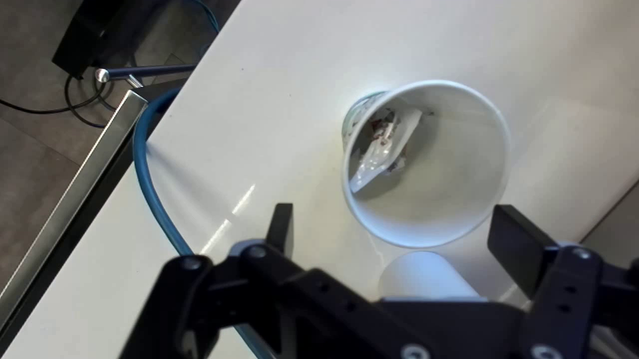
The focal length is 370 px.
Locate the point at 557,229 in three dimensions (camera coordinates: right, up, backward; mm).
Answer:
(219, -45, -342)

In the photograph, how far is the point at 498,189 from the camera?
7.77 inches

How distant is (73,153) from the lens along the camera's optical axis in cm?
115.4

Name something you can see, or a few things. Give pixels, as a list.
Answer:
- blue-grey cable (155,199)

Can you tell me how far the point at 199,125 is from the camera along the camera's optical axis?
0.282 meters

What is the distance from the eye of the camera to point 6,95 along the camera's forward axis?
1089 millimetres

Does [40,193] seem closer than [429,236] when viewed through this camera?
No

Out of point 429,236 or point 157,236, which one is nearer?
point 429,236

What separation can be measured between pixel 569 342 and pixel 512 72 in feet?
0.878

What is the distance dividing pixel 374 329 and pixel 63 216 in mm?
381

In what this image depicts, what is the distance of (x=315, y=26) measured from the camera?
26.7cm

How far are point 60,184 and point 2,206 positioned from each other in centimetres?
20.9

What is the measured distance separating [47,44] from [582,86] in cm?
128.8

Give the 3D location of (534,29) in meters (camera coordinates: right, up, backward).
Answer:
(0.162, 0.116, -0.280)

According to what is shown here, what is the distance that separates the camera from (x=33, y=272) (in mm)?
369

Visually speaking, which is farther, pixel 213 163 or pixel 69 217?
pixel 69 217

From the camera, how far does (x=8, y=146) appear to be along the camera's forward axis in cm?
113.7

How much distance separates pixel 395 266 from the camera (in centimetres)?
33.0
